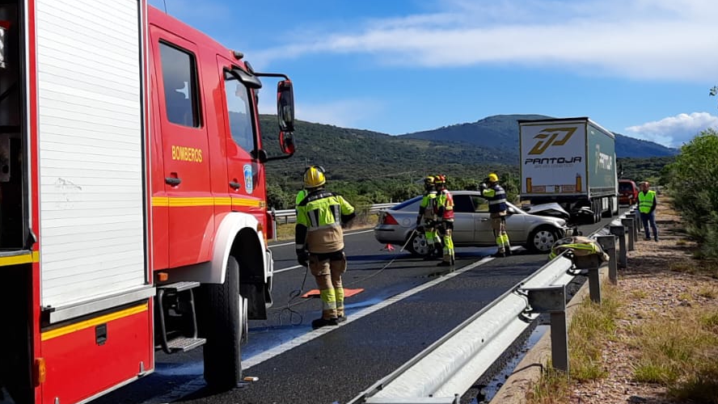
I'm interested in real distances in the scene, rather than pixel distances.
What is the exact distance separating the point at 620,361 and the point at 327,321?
3821 mm

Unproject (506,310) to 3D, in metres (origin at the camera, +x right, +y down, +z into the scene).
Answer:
(0.85, 0.63, 4.90)

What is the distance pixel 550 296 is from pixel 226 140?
2796 mm

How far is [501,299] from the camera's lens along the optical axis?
5141 millimetres

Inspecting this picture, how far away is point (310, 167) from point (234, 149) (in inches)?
101

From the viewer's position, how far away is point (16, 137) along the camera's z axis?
4.22m

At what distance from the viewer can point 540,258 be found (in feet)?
57.5

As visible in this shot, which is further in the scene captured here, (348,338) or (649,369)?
(348,338)

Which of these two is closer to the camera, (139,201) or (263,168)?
(139,201)

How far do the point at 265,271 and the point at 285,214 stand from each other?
23673mm

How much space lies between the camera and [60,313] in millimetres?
4254

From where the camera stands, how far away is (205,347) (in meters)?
6.45

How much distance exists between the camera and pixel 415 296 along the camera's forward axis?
475 inches

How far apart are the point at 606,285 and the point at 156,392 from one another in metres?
6.36

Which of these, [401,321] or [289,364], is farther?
[401,321]

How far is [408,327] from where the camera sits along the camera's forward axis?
369 inches

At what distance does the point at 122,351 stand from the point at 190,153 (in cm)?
173

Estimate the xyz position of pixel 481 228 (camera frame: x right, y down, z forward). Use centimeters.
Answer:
(276, 59, 1925)

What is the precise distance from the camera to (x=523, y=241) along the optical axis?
758 inches

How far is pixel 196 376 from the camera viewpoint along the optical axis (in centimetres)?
731

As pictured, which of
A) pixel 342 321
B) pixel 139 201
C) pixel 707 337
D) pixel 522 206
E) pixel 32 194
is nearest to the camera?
pixel 32 194

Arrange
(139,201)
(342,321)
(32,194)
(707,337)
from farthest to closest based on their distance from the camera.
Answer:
(342,321), (707,337), (139,201), (32,194)

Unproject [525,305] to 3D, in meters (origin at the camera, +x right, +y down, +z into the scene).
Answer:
(1.08, 0.66, 5.49)
